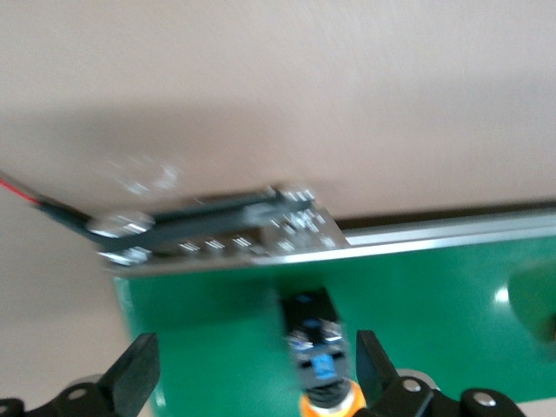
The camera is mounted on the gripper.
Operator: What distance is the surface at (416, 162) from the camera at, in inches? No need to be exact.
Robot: 10in or so.
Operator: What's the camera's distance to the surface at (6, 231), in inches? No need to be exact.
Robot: Close to 9in.
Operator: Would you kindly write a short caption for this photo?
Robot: A blurry close-up of a glossy green panel with a metal edge, seen past black gripper parts.
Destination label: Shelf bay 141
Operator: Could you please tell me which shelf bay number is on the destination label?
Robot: Shelf bay 141
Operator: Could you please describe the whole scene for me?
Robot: The slightly blurred photo shows a shiny green surface with a silver metal edge against a plain beige background. A metal fitting with dark cabling and a bit of red wire sits at the upper left corner of the panel. Black gripper parts reach in from the bottom, with a dark piece bearing a blue label and an orange part between them.
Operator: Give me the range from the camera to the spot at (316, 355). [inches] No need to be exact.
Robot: The depth is 7in.
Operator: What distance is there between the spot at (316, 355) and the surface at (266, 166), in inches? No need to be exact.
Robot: 5in
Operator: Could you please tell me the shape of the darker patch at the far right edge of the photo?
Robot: Rounded, like a circle
